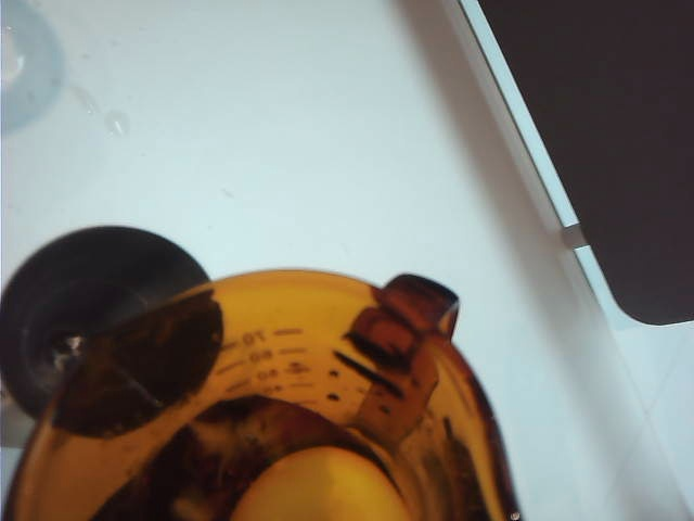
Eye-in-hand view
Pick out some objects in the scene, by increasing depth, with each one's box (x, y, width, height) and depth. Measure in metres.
black round object: [0, 227, 209, 190], 0.098 m
black flat panel: [479, 0, 215, 323], 0.411 m

